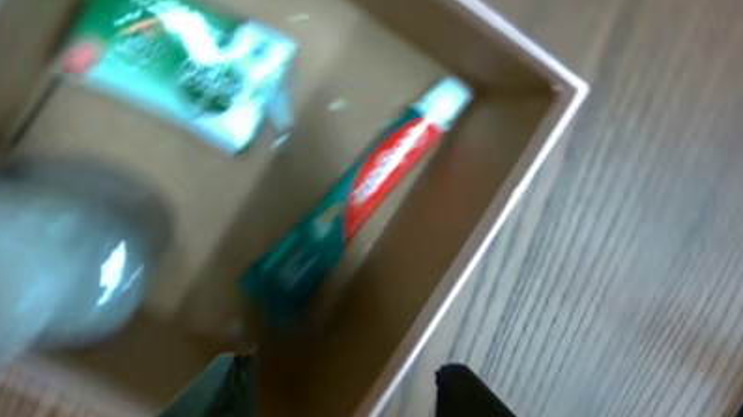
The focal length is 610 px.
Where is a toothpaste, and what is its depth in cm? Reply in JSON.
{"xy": [287, 273], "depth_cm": 30.5}
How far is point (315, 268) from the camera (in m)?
0.306
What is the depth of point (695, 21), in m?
0.331
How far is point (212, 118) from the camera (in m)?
0.270
